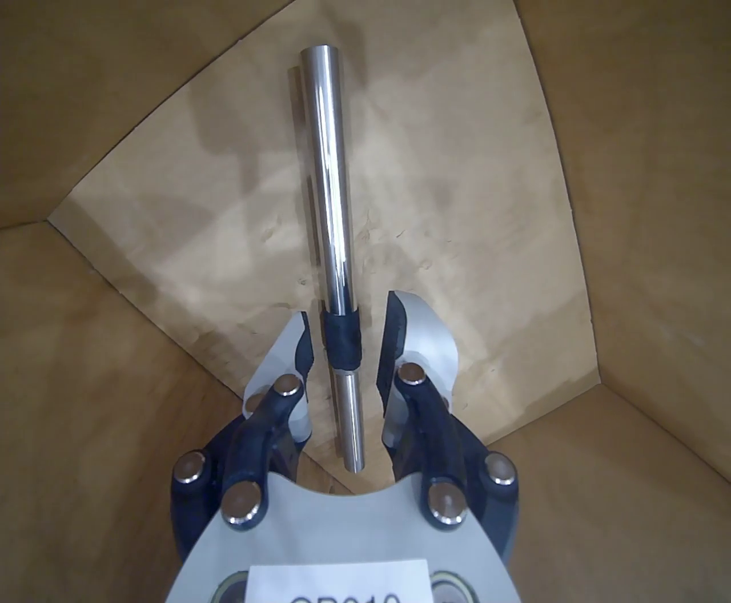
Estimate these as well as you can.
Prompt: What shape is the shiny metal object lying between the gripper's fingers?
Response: A long, straight cylinder

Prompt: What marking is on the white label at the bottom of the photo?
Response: It has dark printed characters that are partly cut off by the edge of the photo.

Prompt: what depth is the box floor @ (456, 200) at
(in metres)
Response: Depth: 0.148 meters.

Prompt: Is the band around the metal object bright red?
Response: No, the band around the metal object is black or very dark.

